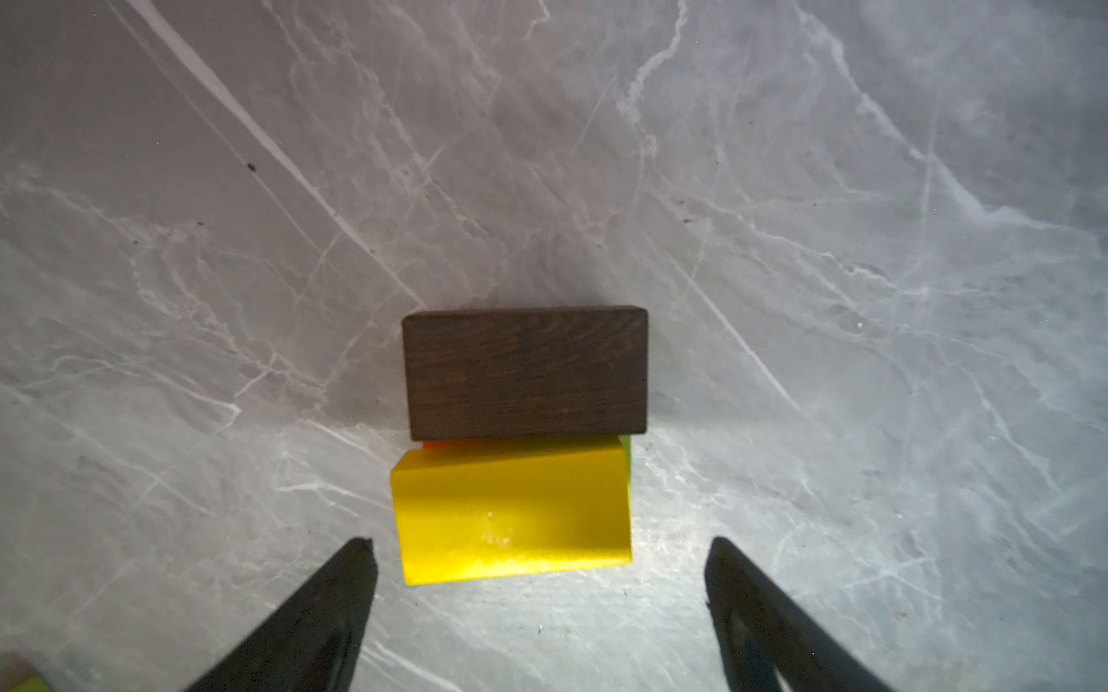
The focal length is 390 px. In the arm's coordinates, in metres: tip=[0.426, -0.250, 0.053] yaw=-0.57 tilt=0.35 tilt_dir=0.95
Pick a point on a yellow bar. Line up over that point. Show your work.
Yellow bar: at (517, 506)
Spot straight below the gripper: (536, 545)
Gap right in the picture ≈ -0.004 m
Gap up in the picture ≈ 0.010 m
Picture right, in the arm's axes = (cos(yaw), sin(yaw)) = (cos(-0.57), sin(-0.57)) = (0.842, -0.540)
Picture up, in the arm's axes = (-sin(yaw), cos(yaw)) = (0.540, 0.842)
Move = gap right × picture right + gap up × picture up = -0.004 × (0.842, -0.540) + 0.010 × (0.540, 0.842) = (0.002, 0.011) m
New position = tip + move = (0.426, -0.250) + (0.002, 0.011) = (0.428, -0.239) m
Length of the move = √(0.002² + 0.011²) = 0.011 m
Lined up to begin with (within 0.02 m)? 0.011 < 0.02, so yes
